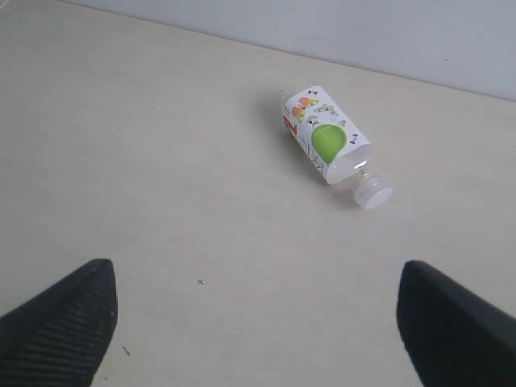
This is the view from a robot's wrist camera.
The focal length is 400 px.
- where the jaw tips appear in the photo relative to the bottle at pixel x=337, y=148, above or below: below
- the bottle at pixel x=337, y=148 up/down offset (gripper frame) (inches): down by 2.3
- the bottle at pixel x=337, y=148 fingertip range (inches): 14.6
